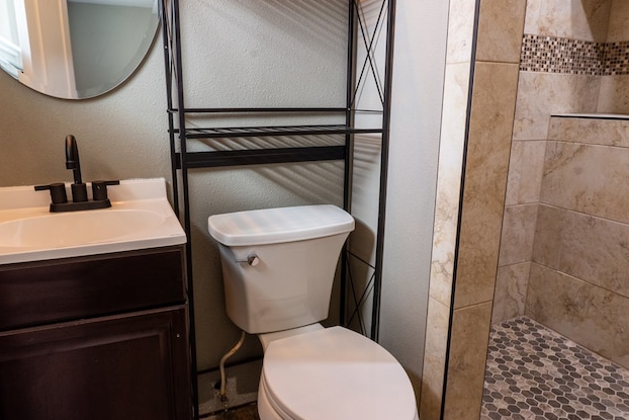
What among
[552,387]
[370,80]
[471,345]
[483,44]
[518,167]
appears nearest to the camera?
[483,44]

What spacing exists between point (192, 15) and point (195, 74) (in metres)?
0.18

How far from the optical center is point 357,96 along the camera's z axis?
1.66 metres

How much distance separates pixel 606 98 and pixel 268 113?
1718 mm

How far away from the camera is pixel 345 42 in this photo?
1629mm

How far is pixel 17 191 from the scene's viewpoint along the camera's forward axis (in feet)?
4.28

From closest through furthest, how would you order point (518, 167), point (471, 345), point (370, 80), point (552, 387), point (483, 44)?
point (483, 44) < point (471, 345) < point (370, 80) < point (552, 387) < point (518, 167)

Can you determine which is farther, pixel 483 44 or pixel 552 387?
pixel 552 387

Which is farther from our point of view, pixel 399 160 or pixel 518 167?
pixel 518 167

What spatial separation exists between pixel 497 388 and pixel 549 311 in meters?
0.66

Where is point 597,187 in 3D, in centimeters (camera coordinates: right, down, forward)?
(128, -10, 202)

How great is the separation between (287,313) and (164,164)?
638 mm

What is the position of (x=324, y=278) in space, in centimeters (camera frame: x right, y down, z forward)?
(3, 23, 152)

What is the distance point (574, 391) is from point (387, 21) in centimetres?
162

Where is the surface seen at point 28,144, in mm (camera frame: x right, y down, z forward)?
(-841, -194, 1307)

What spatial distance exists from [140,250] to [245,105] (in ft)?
2.22

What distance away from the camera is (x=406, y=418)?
42.1 inches

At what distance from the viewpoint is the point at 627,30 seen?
208cm

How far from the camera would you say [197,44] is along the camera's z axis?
1416 mm

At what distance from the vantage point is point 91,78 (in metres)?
1.33

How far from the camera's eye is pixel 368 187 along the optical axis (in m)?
1.63

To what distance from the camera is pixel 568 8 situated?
2045 mm
